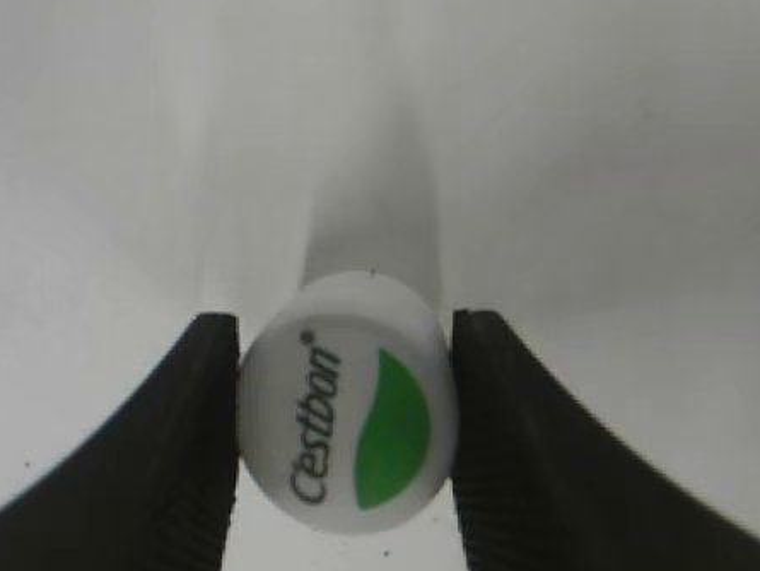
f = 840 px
Operator: What width must the gripper clear to close on the white cap seen at column 345, row 383?
Robot: To fit around the white cap seen at column 345, row 383, the fingers should spread 2.9 cm.
Operator: Quick one: depth of the white cap seen at column 345, row 383?
Robot: The white cap seen at column 345, row 383 has a depth from the camera of 10.9 cm.
